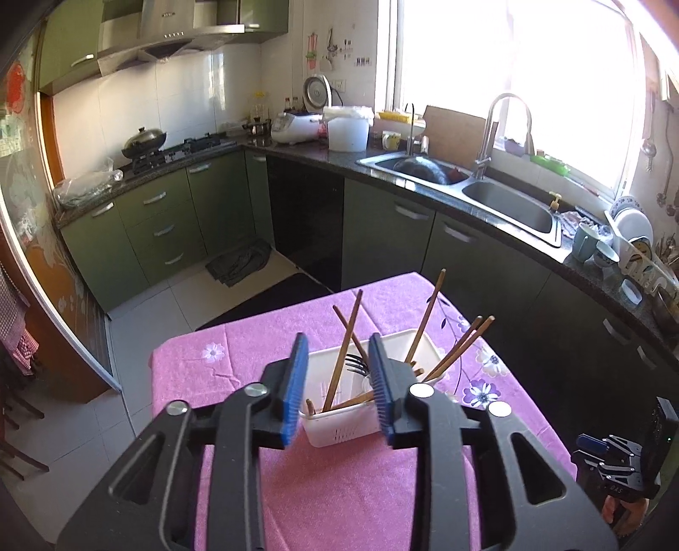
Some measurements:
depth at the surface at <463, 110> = 105.6 cm
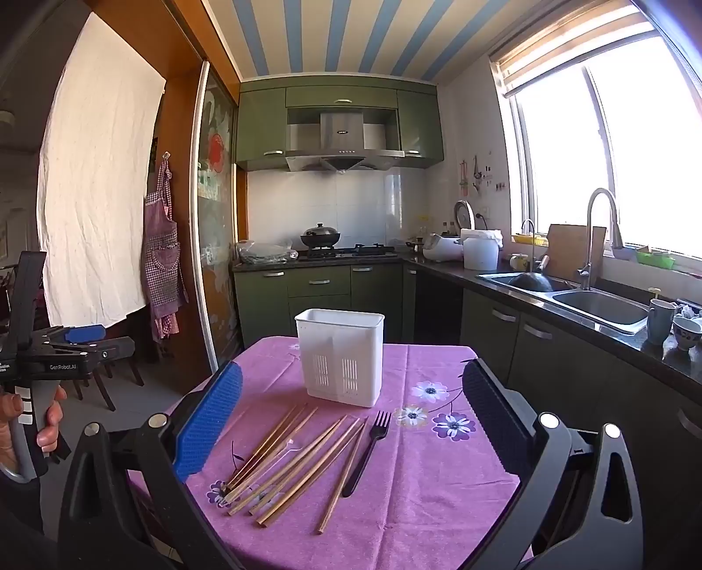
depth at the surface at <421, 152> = 201.9 cm
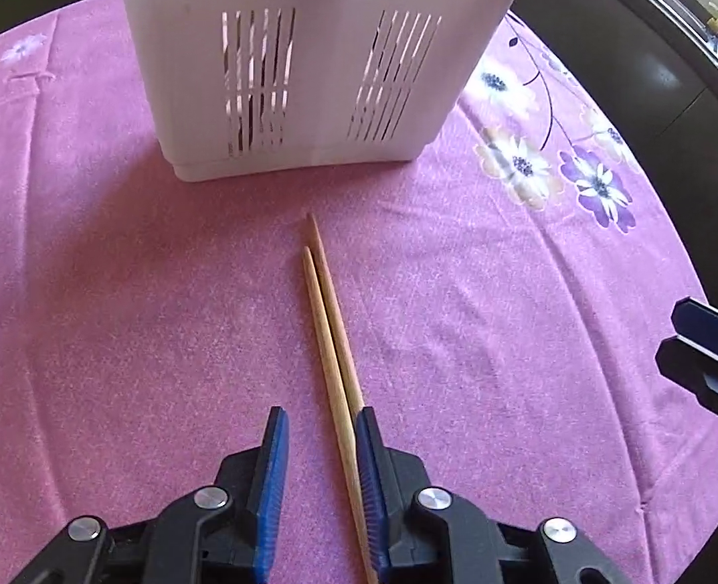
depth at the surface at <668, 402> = 20.3 cm
